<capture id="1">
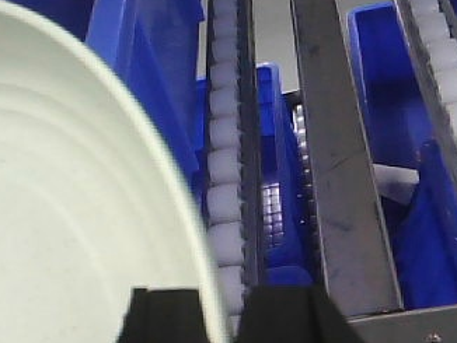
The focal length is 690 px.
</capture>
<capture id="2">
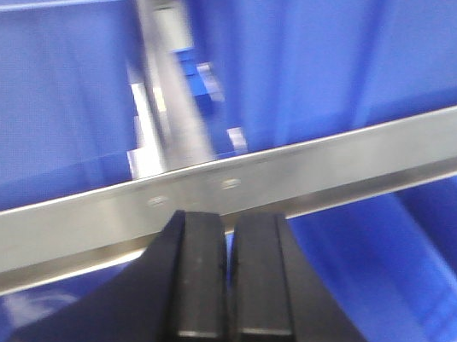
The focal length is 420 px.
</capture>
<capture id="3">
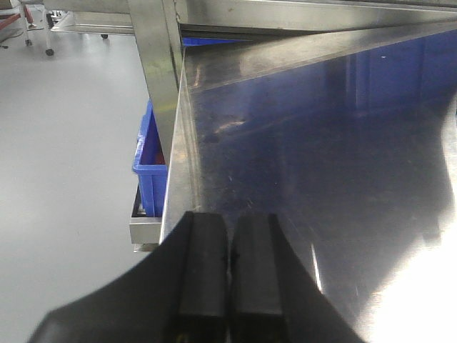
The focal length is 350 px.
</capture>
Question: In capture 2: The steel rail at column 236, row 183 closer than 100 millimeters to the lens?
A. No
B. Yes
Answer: A

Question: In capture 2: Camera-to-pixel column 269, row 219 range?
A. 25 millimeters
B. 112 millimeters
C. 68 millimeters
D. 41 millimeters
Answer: B

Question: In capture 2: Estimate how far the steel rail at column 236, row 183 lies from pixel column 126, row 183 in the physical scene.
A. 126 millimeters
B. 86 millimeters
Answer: B

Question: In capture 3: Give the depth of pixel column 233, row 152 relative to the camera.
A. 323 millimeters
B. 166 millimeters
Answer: A

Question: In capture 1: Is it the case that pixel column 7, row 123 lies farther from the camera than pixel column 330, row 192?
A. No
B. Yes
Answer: A

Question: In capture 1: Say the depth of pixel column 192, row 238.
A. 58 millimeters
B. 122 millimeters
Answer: B

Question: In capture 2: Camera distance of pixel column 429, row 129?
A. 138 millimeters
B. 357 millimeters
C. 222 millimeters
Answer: B

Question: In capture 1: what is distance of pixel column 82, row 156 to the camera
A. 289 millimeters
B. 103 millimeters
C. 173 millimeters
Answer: C

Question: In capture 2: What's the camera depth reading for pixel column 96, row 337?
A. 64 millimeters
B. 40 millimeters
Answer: A

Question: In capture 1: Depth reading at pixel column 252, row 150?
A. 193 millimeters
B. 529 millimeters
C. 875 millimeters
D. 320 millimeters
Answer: B

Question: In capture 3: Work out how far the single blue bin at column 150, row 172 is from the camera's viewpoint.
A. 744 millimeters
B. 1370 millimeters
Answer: A

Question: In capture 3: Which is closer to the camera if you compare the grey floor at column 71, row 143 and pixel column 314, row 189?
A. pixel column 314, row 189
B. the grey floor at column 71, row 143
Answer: A

